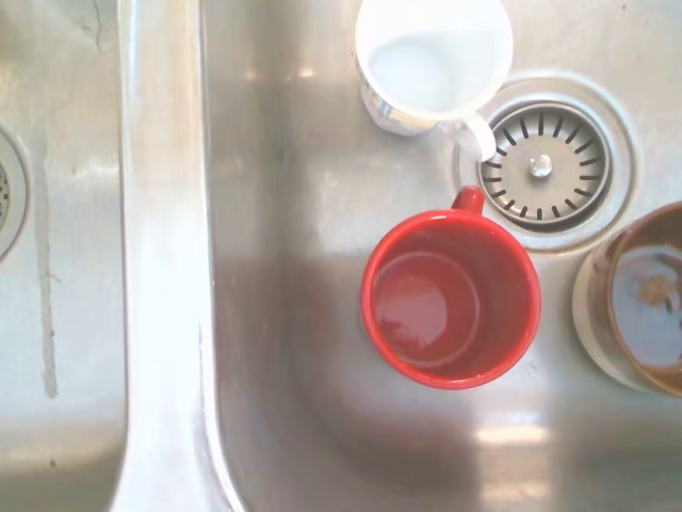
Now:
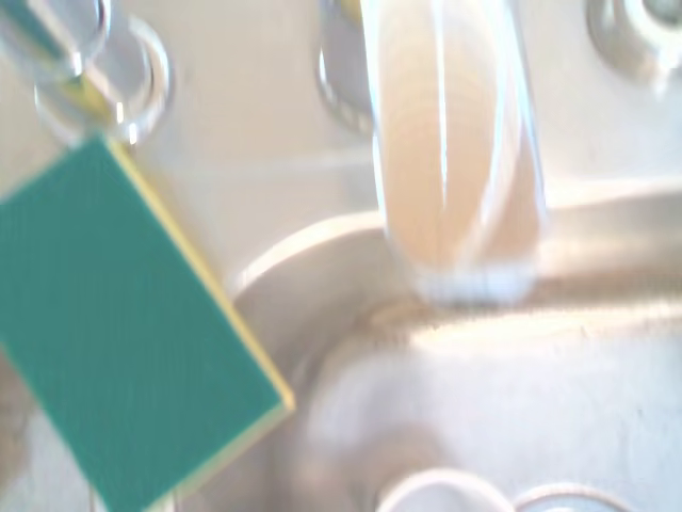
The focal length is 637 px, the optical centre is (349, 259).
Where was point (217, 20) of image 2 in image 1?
out of view
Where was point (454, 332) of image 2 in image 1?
out of view
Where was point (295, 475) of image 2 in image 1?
[293, 47]
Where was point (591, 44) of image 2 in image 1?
out of view
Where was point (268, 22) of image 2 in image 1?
out of view
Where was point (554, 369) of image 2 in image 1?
out of view
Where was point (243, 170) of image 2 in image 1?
out of view
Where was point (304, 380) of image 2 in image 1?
out of view
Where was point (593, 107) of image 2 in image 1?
out of view
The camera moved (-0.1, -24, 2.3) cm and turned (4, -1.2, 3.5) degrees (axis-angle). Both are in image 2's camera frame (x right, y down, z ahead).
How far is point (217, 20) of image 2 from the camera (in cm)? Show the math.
In image 1: out of view, so can't triangulate
Depth ≈ 24.6 cm
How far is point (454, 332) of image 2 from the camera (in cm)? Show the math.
In image 1: out of view, so can't triangulate
Depth ≈ 40.7 cm
